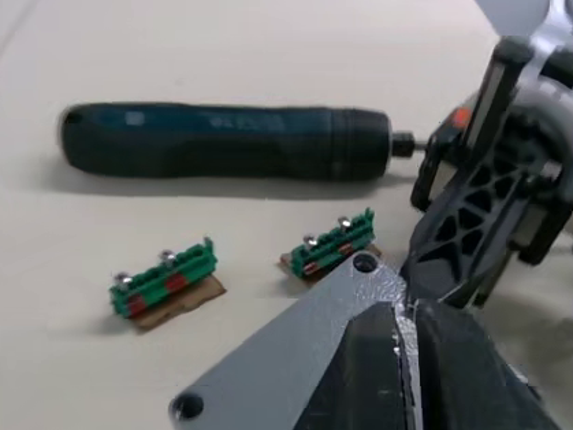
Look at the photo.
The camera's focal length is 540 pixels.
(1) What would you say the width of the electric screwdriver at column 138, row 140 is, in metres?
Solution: 0.036 m
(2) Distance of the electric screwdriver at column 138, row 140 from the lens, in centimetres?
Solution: 26.7 cm
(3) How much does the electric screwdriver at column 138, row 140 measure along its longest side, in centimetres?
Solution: 18.7 cm
